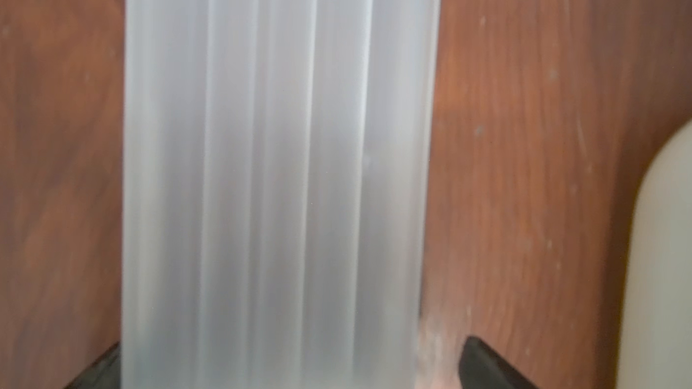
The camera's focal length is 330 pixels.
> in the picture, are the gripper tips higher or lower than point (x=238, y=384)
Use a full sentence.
The gripper tips are higher in the picture.
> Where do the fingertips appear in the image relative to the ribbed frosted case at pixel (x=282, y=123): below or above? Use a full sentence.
The fingertips appear below the ribbed frosted case at pixel (x=282, y=123) in the image.
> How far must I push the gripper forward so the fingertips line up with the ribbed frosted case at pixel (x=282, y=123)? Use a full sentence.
To be level with the ribbed frosted case, the gripper must still advance 26 millimeters.
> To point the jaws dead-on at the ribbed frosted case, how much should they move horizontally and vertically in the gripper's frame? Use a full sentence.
Pointing the fingers straight at the ribbed frosted case calls for a shift of 5 millimeters left and 55 millimeters up.
